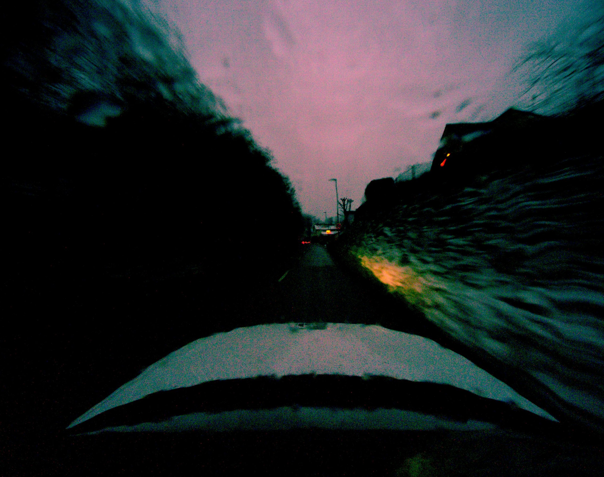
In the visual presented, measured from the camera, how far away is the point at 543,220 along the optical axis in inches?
137

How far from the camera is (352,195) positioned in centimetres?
2318

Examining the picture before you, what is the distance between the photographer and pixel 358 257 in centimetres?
936

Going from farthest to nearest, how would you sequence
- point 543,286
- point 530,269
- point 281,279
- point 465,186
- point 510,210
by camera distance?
point 281,279 > point 465,186 > point 510,210 > point 530,269 > point 543,286

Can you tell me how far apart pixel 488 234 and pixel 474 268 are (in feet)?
3.04

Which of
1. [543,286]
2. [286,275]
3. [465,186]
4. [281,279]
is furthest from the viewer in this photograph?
[286,275]

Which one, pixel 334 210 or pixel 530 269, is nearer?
pixel 530 269

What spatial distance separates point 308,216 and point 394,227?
31.4m

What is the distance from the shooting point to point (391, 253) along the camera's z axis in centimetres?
691

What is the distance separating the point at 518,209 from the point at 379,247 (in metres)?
4.49

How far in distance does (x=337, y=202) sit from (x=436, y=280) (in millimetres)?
19676

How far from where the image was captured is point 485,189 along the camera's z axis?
5255 mm

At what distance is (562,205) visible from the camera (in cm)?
339

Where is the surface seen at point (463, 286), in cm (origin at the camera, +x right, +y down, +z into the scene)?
(258, 79, 372)

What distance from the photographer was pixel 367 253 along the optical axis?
878 centimetres

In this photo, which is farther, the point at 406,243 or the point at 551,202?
the point at 406,243

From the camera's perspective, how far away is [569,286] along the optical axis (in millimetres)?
2542

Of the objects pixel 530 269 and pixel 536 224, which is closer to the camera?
pixel 530 269

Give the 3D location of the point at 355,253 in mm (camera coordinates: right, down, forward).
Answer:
(2214, 720, 10128)

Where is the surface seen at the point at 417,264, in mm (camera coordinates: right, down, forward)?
(2633, 646, 5353)

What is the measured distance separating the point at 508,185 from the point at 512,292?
284 cm

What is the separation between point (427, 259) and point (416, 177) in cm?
550

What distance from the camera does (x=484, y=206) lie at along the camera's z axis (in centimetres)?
489
